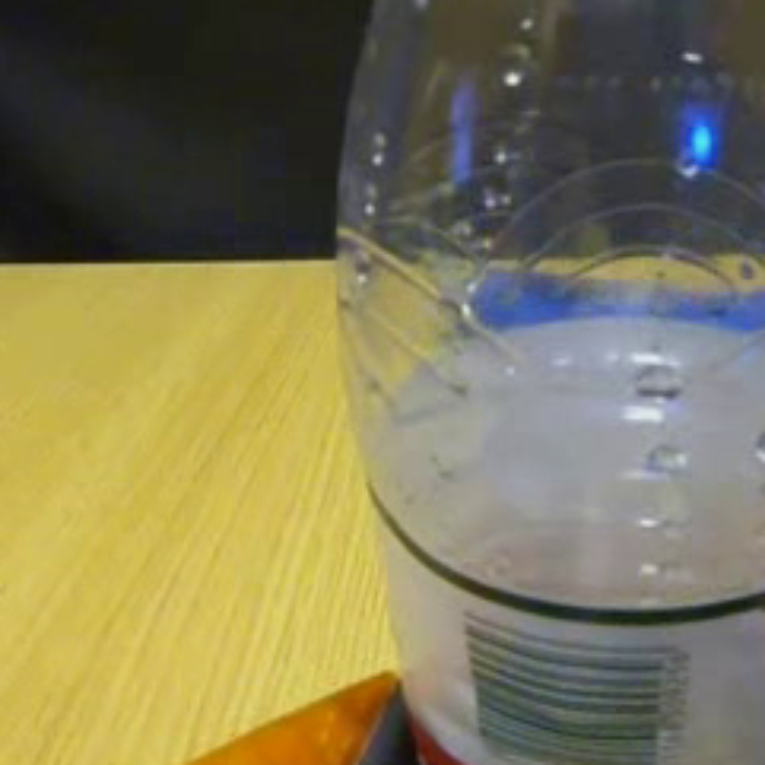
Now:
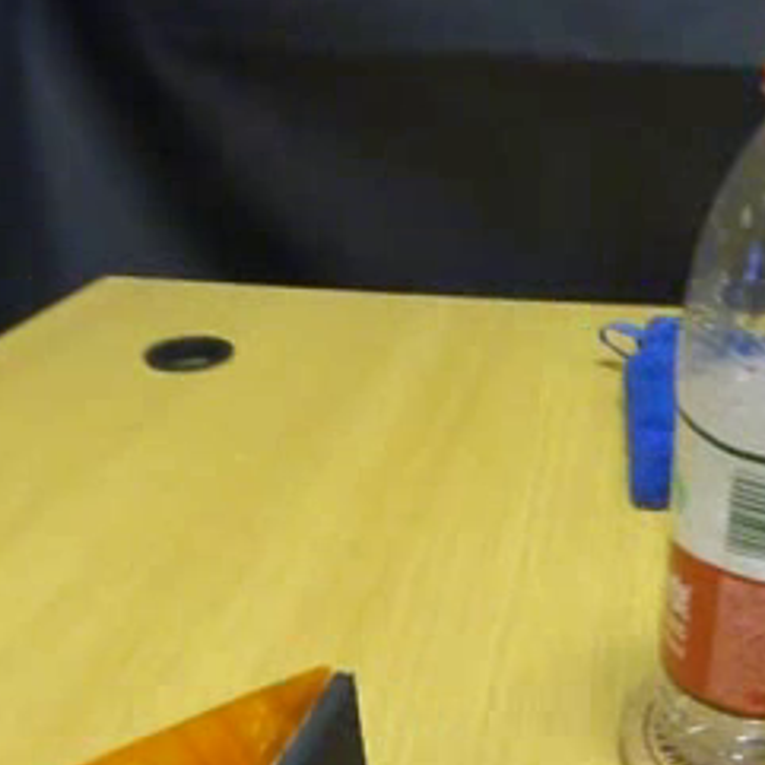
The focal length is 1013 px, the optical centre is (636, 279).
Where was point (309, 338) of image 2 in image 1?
[78, 324]
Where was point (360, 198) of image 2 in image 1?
[143, 151]
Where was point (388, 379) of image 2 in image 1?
[159, 369]
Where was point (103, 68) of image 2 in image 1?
out of view
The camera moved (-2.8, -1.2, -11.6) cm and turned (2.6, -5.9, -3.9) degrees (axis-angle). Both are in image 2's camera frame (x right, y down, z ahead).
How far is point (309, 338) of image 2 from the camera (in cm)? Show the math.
Same point in image 1: (78, 324)
Lens distortion: too large to triangulate
Estimated depth ≈ 55.6 cm
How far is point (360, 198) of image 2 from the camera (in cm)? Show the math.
Same point in image 1: (143, 151)
Lens distortion: too large to triangulate
Estimated depth ≈ 64.9 cm
